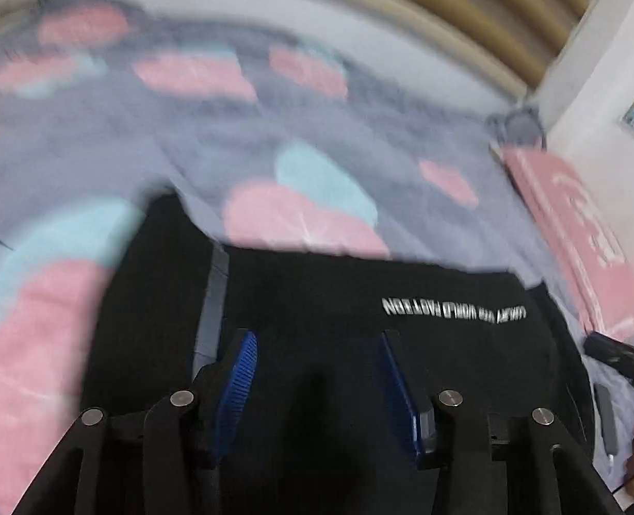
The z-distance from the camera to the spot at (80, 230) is 22.5 centimetres.
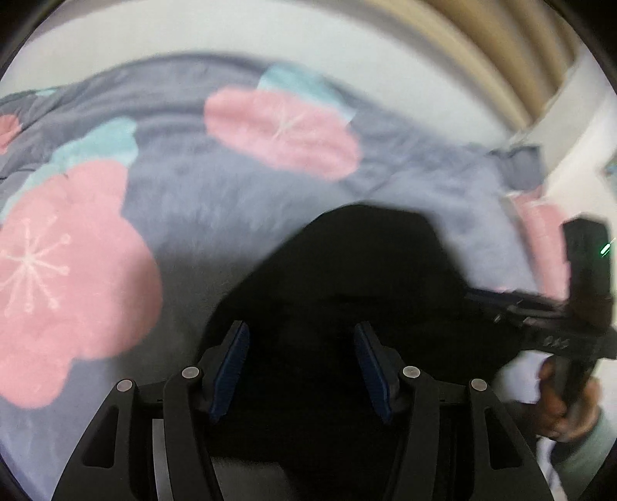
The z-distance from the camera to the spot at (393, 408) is 6.3 centimetres.
